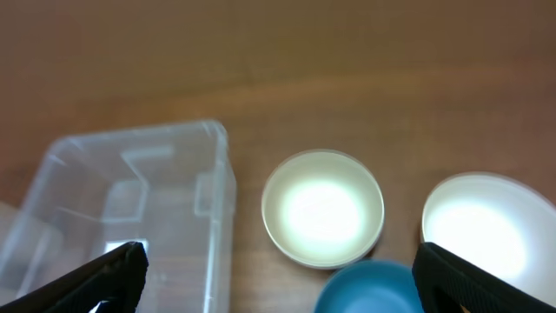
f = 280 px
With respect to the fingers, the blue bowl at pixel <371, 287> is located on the right.
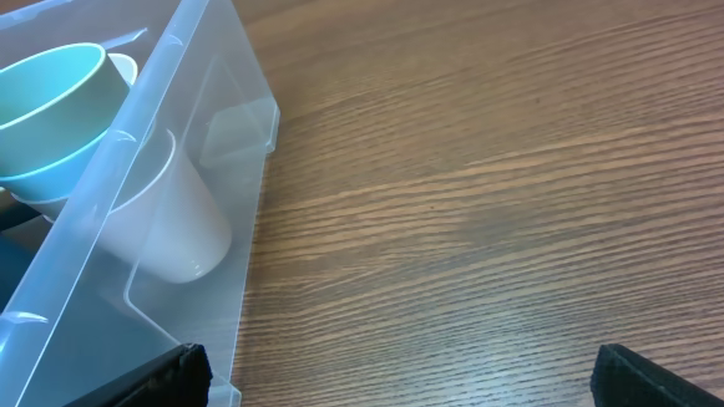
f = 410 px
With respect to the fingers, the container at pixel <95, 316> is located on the left.
